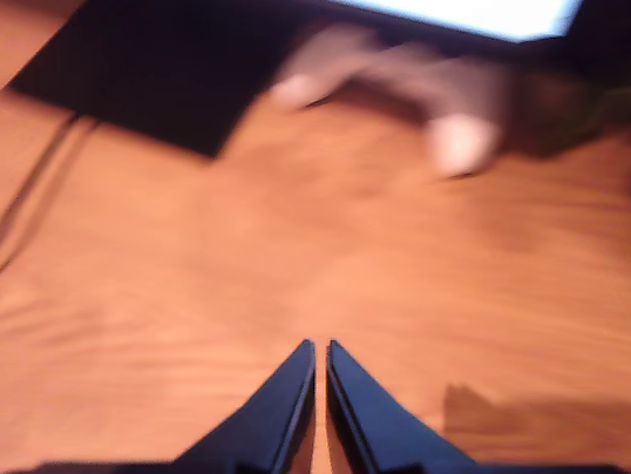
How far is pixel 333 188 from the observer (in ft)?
1.247

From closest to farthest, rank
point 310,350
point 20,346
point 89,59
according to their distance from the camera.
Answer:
point 310,350
point 20,346
point 89,59

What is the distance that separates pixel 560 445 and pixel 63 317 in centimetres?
29.2

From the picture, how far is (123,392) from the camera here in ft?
0.986

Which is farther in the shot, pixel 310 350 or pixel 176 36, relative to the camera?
pixel 176 36

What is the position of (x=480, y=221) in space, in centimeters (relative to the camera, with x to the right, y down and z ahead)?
(11.2, -1.1, 36.5)

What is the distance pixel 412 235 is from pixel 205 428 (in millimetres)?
177

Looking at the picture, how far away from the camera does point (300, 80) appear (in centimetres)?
39.8

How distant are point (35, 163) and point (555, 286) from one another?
0.368 metres

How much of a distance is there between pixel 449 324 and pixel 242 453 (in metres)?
0.261

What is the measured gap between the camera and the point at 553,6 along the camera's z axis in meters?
0.254

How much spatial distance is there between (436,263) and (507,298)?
0.048 metres

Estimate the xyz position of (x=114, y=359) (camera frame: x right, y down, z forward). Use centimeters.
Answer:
(-11.7, 7.2, 31.1)

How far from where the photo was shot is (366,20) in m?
0.294

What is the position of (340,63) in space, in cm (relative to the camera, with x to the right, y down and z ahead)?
(1.8, -12.7, 39.4)

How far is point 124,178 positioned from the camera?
384 millimetres

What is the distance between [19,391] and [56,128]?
0.204 m

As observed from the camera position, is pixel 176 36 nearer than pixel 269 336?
No

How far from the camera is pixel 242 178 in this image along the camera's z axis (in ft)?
1.262

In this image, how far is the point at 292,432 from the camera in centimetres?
9.0

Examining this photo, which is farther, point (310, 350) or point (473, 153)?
point (473, 153)

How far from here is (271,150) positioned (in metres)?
0.399

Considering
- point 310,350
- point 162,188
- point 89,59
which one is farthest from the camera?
point 89,59
